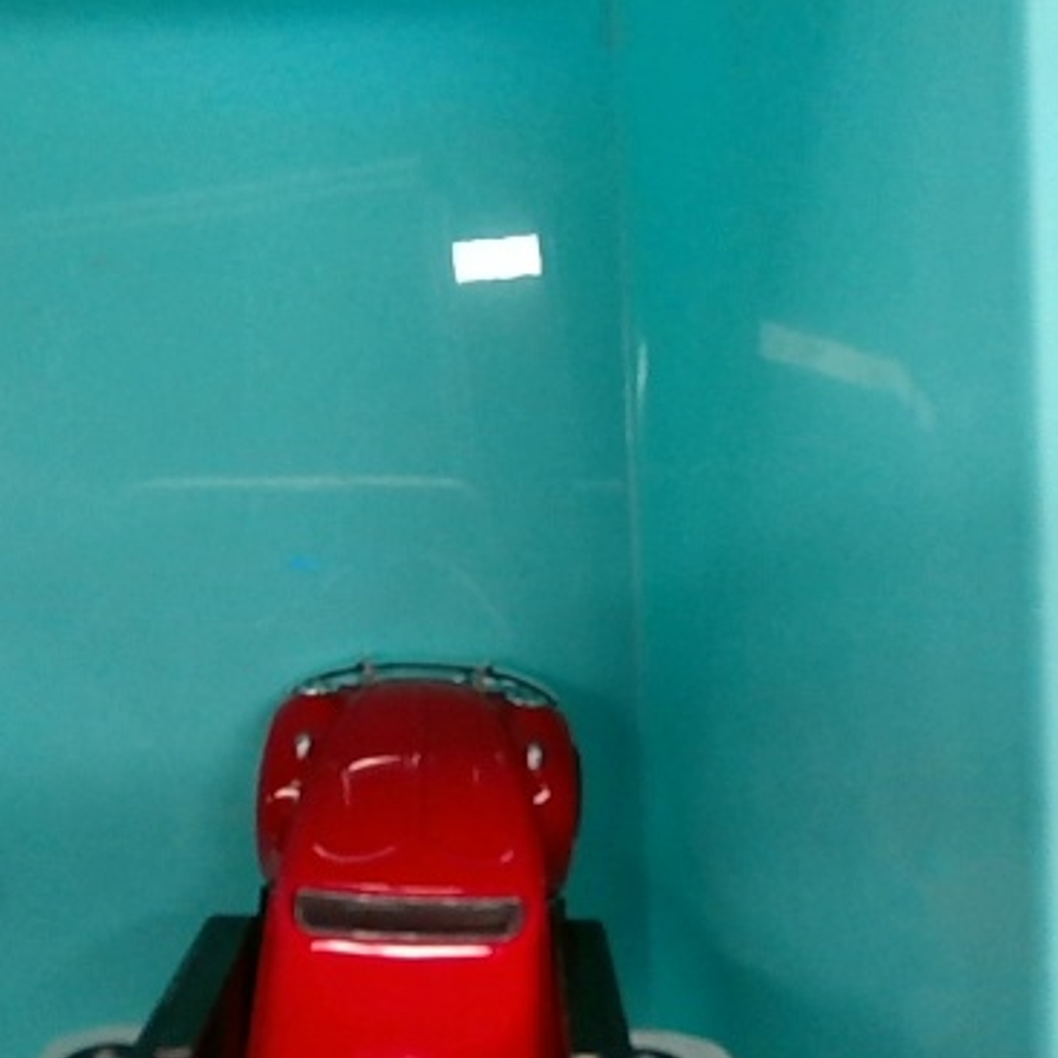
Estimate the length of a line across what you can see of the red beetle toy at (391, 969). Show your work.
Real span ≈ 3.4 cm
Opposite edges: (259, 959), (558, 983)
Apparent span = √((558 − 259)² + (983 − 959)²) = 300 px
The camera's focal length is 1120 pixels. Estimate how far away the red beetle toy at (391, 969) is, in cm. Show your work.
Depth = focal length × real span / apparent span = 1120 × 3.4 / 300 = 12.7 cm
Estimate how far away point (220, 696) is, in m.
0.181
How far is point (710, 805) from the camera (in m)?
0.170
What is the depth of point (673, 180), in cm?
17.2
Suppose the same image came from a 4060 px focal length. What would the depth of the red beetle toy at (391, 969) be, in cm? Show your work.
Depth = focal length × real span / apparent span = 4060 × 3.4 / 300 = 46.0 cm
